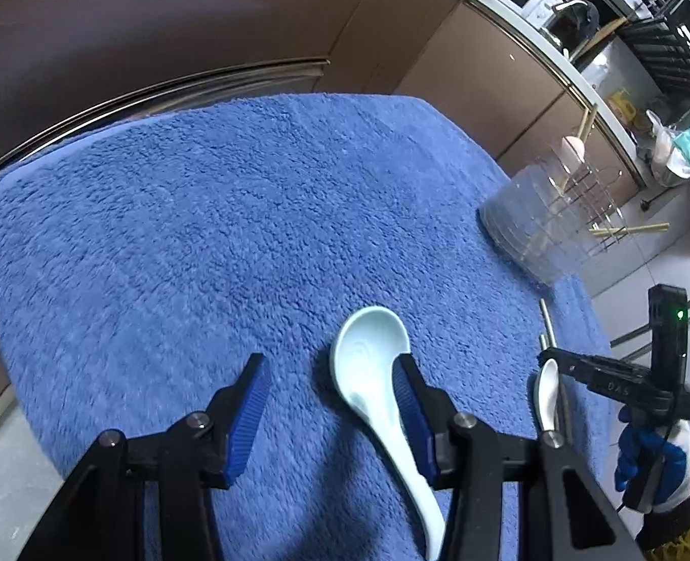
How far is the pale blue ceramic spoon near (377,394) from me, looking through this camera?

5.8 inches

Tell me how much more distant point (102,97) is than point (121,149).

1.8 inches

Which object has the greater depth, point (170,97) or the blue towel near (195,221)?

point (170,97)

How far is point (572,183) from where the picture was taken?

8.8 inches

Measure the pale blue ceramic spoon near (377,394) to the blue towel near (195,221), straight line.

5.1 inches

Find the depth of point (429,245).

9.5 inches

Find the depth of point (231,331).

5.3 inches

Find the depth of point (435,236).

10.0 inches

